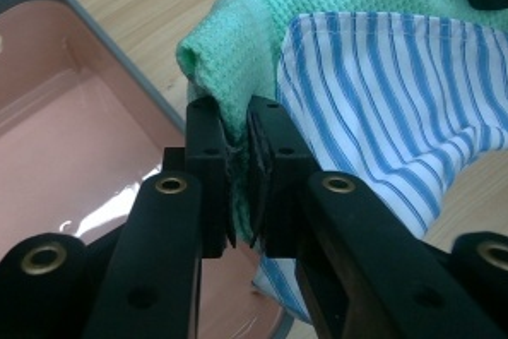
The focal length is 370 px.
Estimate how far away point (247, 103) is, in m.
0.104
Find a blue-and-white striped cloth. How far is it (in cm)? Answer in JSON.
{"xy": [401, 95], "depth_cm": 12.5}
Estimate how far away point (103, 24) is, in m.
0.352
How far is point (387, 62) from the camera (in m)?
0.123
